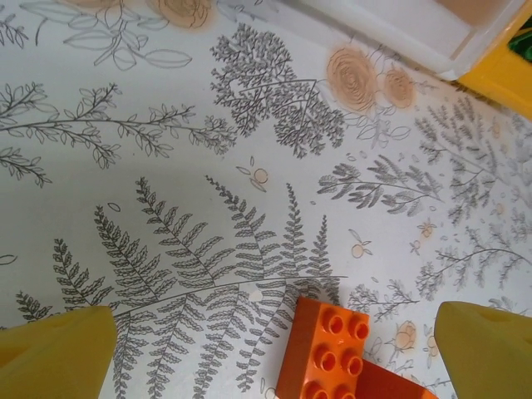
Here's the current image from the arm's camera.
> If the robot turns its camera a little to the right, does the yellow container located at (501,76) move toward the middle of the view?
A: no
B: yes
B
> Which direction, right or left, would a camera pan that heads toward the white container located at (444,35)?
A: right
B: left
A
